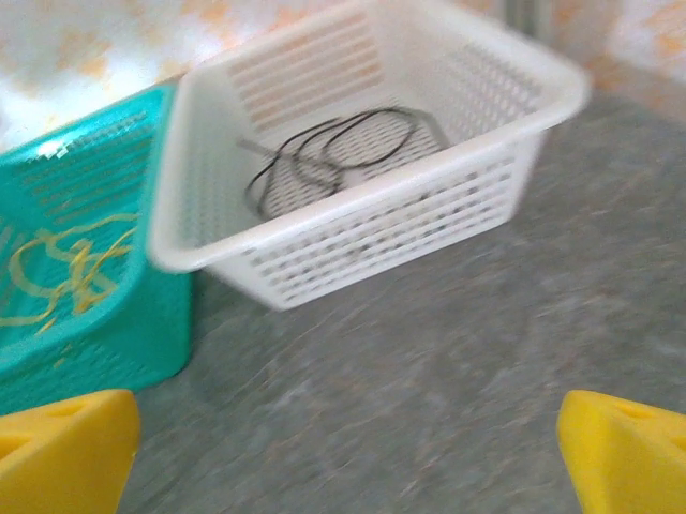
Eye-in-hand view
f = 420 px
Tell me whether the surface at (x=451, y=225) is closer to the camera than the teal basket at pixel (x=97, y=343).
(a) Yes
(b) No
(b)

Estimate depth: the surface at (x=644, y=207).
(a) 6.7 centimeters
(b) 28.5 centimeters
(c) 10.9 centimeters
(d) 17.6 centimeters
(b)

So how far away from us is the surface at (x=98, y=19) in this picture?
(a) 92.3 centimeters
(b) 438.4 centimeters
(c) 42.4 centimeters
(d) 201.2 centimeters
(c)

